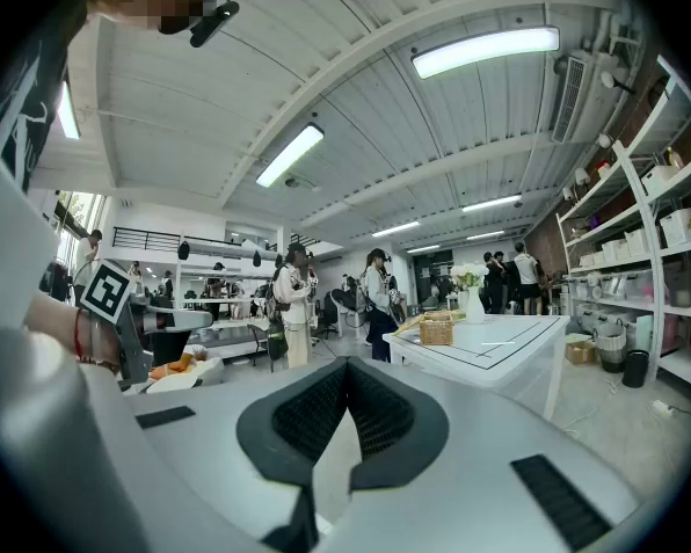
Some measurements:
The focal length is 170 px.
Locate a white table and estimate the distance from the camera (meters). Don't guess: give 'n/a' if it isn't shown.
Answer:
(496, 346), 0.48 m
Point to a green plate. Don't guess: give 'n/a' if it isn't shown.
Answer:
n/a
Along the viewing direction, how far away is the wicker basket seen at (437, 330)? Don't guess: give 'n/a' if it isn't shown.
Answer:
about 0.60 m
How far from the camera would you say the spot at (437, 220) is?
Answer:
about 4.19 m
